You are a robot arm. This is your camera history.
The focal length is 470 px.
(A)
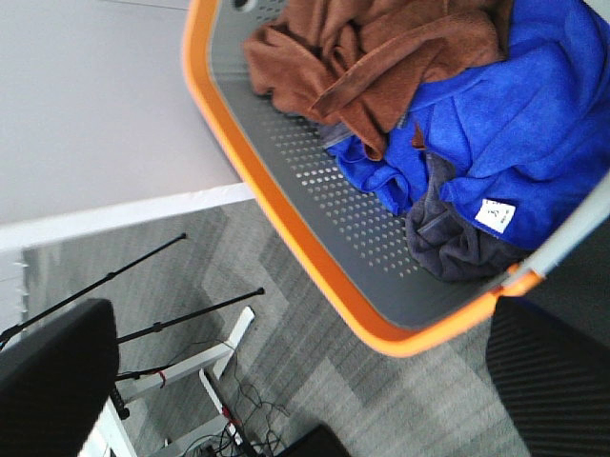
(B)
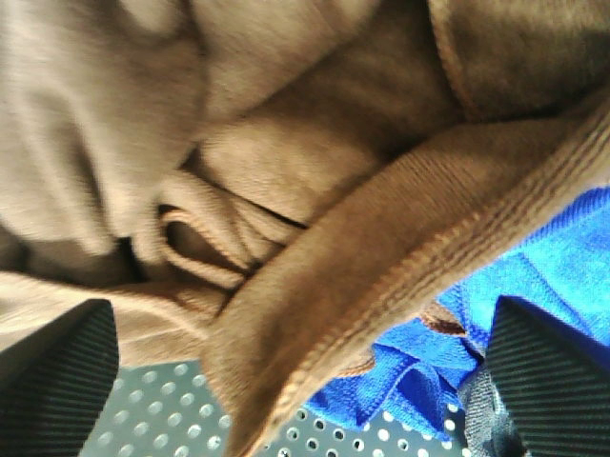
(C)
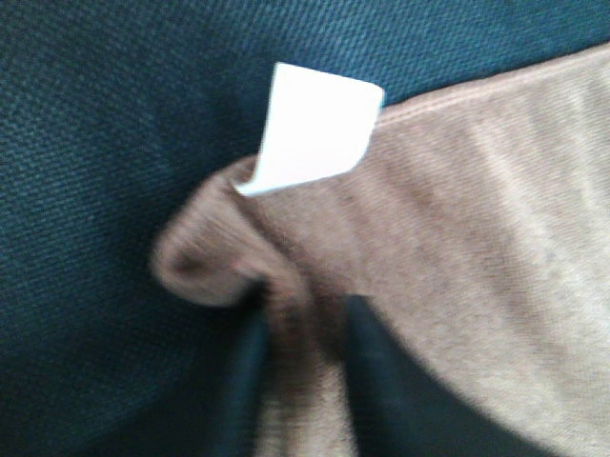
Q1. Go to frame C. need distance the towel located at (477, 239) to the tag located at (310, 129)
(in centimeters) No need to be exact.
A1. Estimated: 6 centimeters.

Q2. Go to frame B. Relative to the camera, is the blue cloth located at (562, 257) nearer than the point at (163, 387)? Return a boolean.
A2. true

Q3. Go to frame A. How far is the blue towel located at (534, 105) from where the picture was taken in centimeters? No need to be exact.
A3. The camera is 35 centimeters from the blue towel located at (534, 105).

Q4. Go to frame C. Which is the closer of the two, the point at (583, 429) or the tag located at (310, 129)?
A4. The tag located at (310, 129) is closer to the camera.

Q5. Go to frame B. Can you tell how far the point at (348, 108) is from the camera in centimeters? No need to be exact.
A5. Somewhere near 14 centimeters.

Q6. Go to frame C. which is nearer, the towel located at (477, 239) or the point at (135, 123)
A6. the point at (135, 123)

